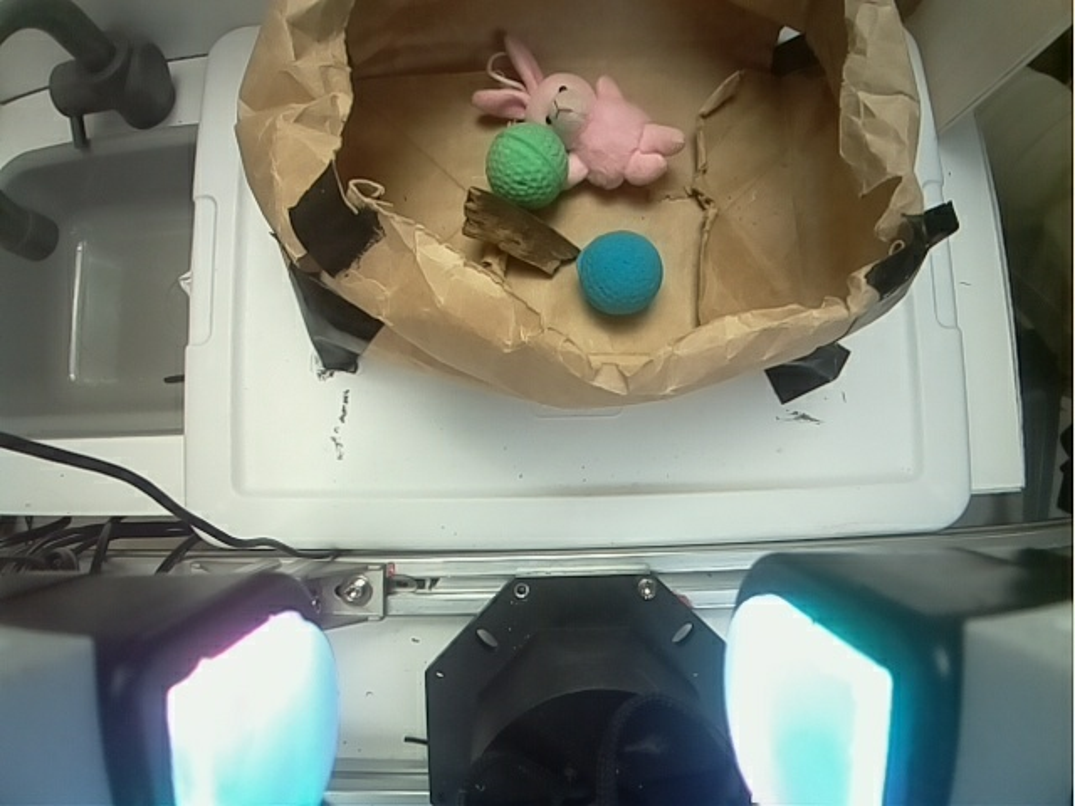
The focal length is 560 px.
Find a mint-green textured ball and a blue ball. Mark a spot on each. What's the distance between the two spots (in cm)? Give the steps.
Mint-green textured ball: pixel (528, 155), depth ≈ 24.7 cm
Blue ball: pixel (622, 272), depth ≈ 25.0 cm
Gap across the image ≈ 6.8 cm
Depth gap = 25.0 − 24.7 = 0.3 cm
Distance = √(gap across the image² + depth gap²) = √(6.8² + 0.3²) = 6.8 cm
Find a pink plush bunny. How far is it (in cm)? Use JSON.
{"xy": [613, 143], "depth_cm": 26.2}
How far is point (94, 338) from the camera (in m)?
0.32
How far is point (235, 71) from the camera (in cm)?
29.8
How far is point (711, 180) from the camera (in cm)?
28.2
